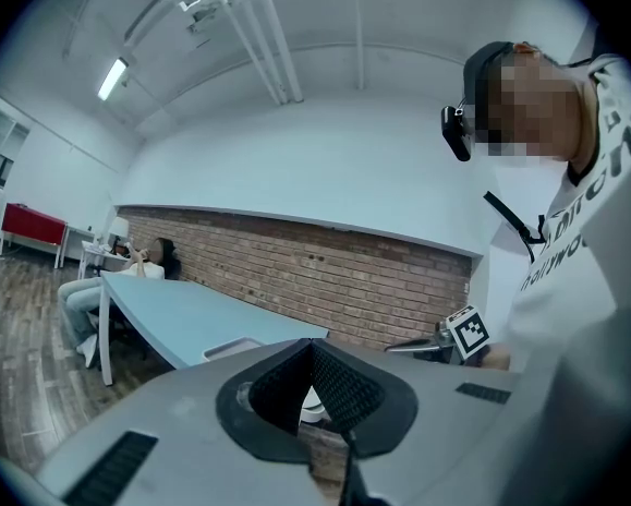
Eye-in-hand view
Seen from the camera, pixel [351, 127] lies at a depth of 4.0 ft.
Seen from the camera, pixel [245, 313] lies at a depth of 2.9 ft.
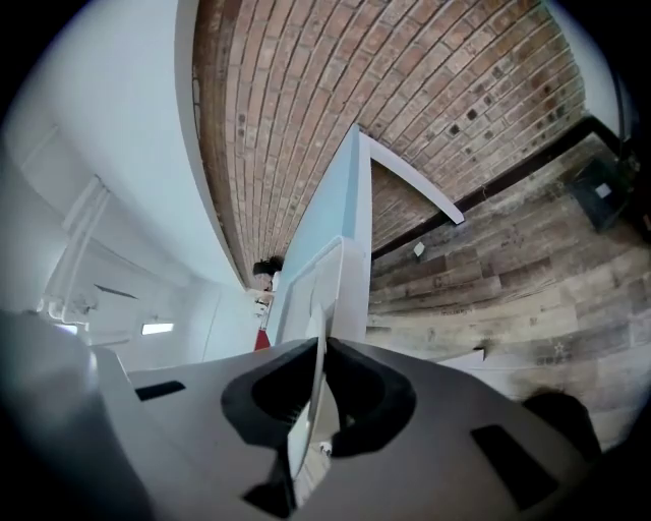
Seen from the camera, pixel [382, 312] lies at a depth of 3.6 ft.
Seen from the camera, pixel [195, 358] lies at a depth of 10.2 ft.
